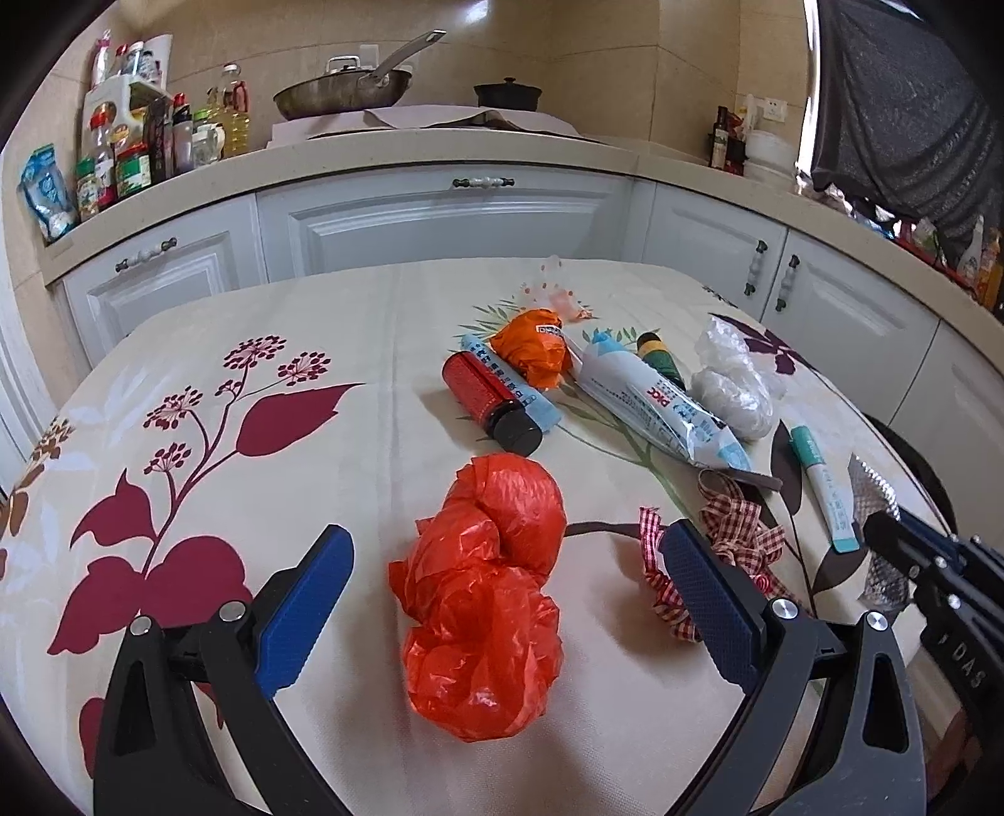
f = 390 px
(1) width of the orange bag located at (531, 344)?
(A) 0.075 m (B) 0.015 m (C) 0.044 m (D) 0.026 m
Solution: C
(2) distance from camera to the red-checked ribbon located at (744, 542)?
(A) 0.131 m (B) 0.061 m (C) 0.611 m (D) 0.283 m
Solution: A
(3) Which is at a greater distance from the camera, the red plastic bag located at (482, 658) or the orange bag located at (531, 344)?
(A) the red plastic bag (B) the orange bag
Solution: B
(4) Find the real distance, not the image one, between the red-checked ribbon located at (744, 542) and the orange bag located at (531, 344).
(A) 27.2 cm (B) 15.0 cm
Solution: B
